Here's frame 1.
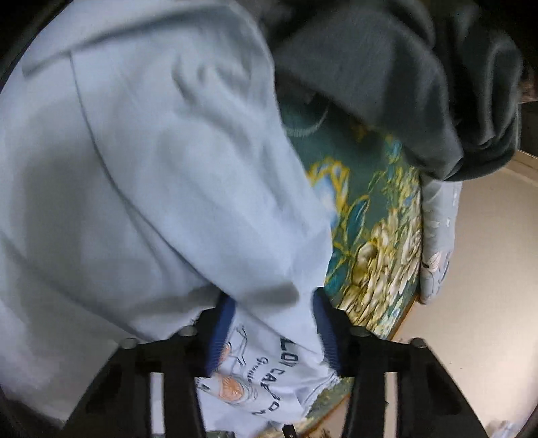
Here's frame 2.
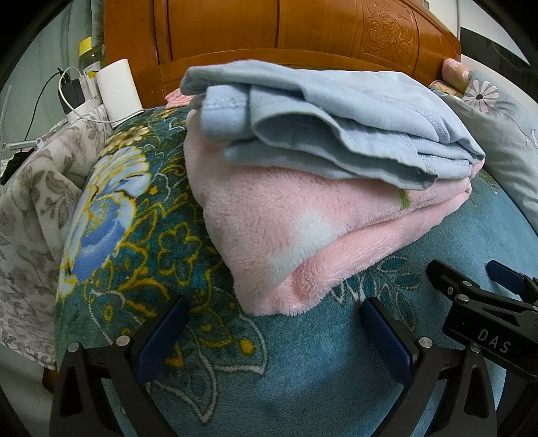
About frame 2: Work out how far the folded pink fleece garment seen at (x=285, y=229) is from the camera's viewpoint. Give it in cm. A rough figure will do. 7
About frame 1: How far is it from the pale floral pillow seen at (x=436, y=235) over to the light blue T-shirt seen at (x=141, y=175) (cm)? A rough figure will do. 59
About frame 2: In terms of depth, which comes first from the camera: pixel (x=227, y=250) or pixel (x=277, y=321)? pixel (x=227, y=250)
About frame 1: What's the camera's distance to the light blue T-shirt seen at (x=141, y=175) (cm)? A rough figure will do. 8
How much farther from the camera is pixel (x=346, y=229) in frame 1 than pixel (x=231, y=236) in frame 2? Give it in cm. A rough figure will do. 11
